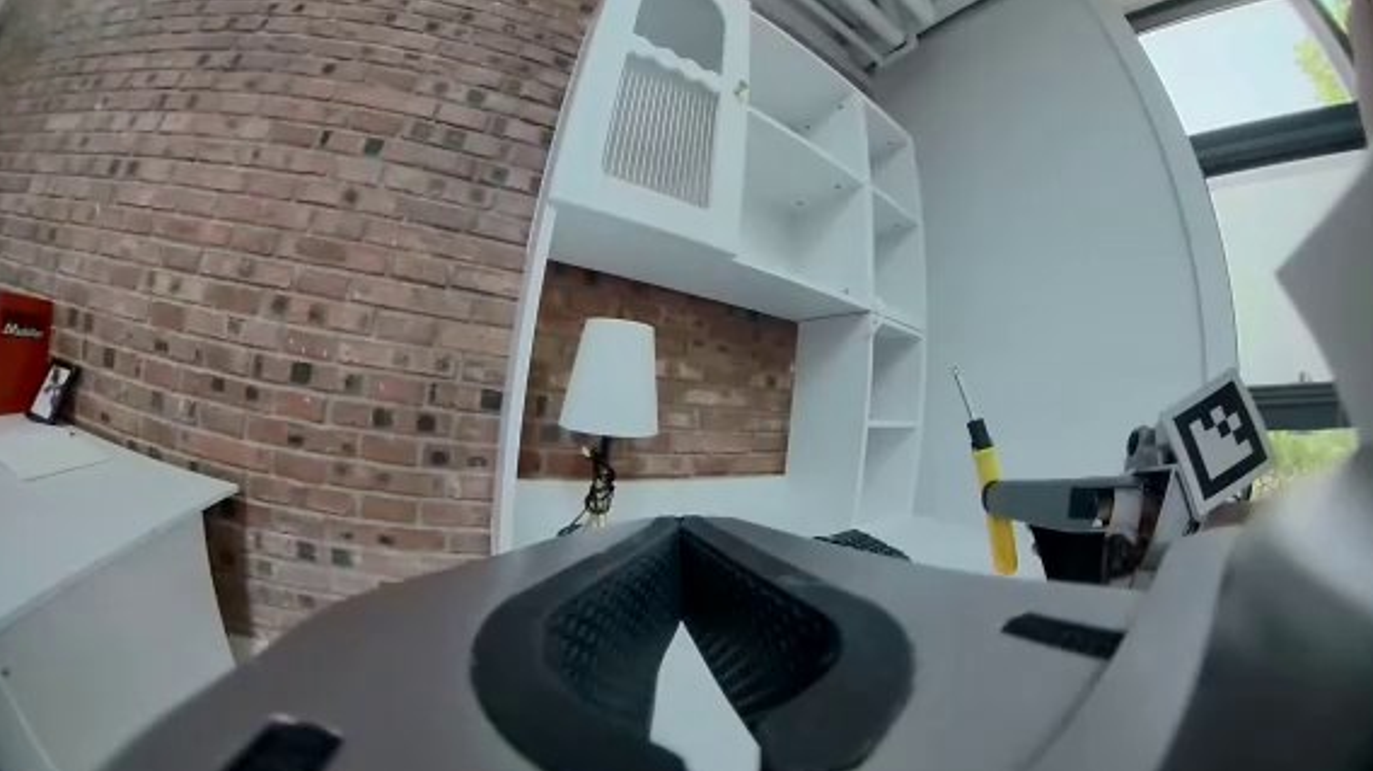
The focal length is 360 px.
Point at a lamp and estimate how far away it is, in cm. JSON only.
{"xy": [612, 392], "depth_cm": 52.2}
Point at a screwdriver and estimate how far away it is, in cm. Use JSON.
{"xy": [989, 470], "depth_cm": 20.9}
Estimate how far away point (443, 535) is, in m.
0.61
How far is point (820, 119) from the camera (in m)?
0.94
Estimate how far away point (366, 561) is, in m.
0.53
